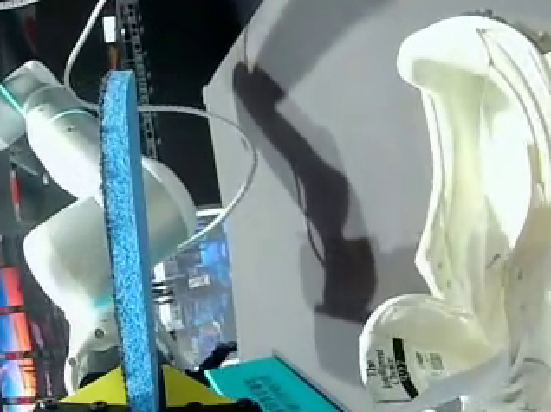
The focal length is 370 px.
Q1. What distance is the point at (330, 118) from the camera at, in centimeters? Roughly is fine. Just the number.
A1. 44

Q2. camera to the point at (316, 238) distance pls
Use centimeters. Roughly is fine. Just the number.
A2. 51

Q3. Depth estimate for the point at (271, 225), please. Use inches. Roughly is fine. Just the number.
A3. 26

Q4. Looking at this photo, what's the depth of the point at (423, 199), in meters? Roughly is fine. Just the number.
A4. 0.32

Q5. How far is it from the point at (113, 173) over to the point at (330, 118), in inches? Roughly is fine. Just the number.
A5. 15

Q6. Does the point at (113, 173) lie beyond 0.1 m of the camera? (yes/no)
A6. no

